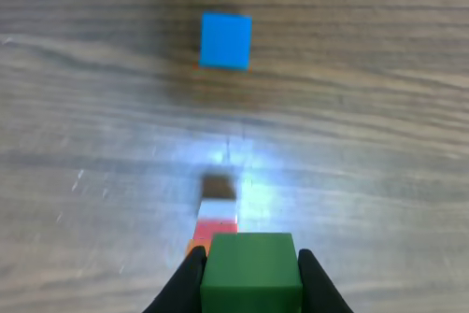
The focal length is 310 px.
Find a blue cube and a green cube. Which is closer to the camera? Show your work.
Blue cube: at (226, 27), depth ≈ 16.3 cm
Green cube: at (250, 286), depth ≈ 7.8 cm
Comparison: 7.8 < 16.3
Answer: green cube
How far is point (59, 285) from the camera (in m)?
0.236
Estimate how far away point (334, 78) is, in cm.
19.7
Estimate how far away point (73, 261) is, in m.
0.230
